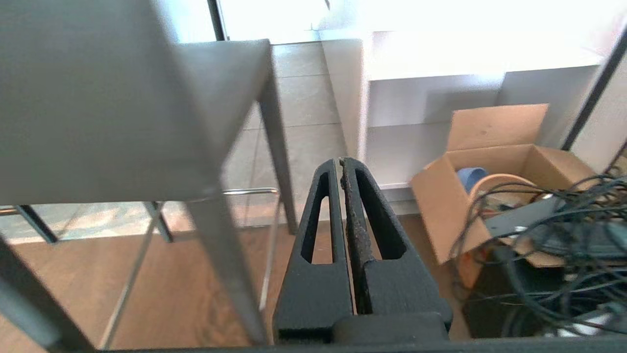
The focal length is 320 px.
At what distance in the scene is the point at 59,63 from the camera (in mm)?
224

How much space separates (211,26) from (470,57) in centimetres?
198.6

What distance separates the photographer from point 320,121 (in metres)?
1.48

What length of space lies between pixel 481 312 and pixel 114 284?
936 mm

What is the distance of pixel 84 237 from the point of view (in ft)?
3.31

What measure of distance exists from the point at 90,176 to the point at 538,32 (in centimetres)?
110.4

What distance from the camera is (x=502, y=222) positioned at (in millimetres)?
698

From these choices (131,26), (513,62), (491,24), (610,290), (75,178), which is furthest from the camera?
(491,24)

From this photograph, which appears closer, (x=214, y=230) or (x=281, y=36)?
(x=214, y=230)

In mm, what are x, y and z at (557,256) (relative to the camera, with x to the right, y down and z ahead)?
(410, 135, 531)

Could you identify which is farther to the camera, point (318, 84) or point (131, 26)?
point (318, 84)

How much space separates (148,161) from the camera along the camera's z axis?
0.28 meters

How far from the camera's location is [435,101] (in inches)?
45.42

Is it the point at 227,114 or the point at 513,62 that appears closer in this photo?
the point at 227,114

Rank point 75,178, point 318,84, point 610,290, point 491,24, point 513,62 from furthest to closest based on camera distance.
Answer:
point 318,84, point 491,24, point 513,62, point 610,290, point 75,178

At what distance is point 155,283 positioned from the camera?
0.86 meters

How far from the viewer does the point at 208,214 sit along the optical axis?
0.33 m

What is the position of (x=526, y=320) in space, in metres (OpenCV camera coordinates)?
(0.358, 0.246, 0.534)

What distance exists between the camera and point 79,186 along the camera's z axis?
0.978 ft

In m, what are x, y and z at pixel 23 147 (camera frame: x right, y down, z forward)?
(-0.254, -0.026, 0.269)

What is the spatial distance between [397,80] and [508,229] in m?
0.62

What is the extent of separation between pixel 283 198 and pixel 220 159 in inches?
21.88

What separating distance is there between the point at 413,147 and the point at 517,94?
384 mm
